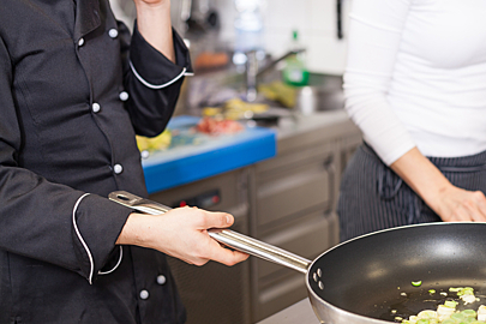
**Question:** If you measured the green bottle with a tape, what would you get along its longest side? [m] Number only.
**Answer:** 0.21

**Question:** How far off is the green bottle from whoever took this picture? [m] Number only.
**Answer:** 3.76

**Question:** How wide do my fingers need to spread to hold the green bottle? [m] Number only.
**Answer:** 0.09

